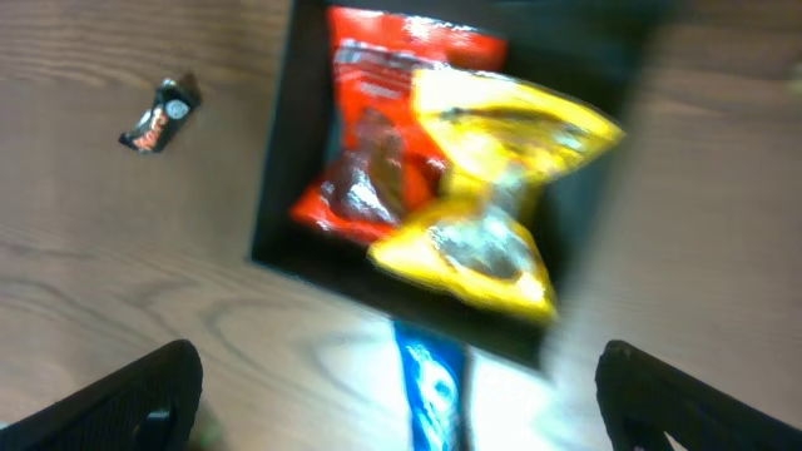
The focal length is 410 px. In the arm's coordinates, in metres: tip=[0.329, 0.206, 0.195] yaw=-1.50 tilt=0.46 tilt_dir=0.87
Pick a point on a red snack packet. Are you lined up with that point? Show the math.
Red snack packet: pixel (377, 186)
Spot straight below the gripper: (486, 256)
Gap right in the image ≈ -0.073 m
Gap up in the image ≈ 0.040 m
Image right, in the arm's axes = (cos(yaw), sin(yaw)) = (cos(-1.50), sin(-1.50)) = (0.071, -0.997)
Image up, in the arm's axes = (-sin(yaw), cos(yaw)) = (0.997, 0.071)
Move = gap right · image right + gap up · image up = -0.073 · (0.071, -0.997) + 0.040 · (0.997, 0.071) = (0.035, 0.076) m
Target = tip + move = (0.329, 0.206) + (0.035, 0.076) = (0.364, 0.282) m
Distance to move = √(0.035² + 0.076²) = 0.084 m
Lined up (within 0.02 m)? 0.084 ≥ 0.02, so no
